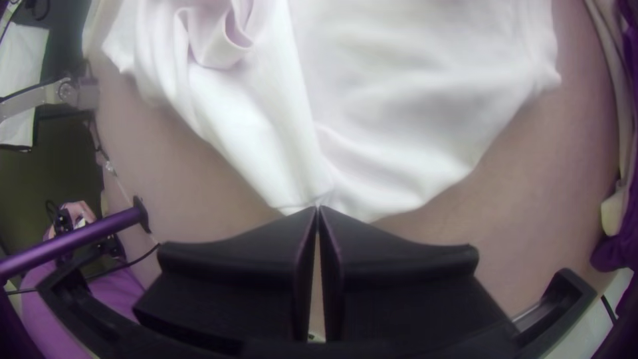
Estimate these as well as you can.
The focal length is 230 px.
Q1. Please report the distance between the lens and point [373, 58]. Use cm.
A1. That's 12.3 centimetres.

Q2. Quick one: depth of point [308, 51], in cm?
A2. I'd say 13.9 centimetres.

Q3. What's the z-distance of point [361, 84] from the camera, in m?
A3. I'd estimate 0.130 metres.

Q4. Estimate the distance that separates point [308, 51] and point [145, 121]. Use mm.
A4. About 233 millimetres, straight-line.

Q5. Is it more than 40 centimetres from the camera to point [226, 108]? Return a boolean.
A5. False

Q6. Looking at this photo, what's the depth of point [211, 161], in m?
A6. About 0.186 metres.

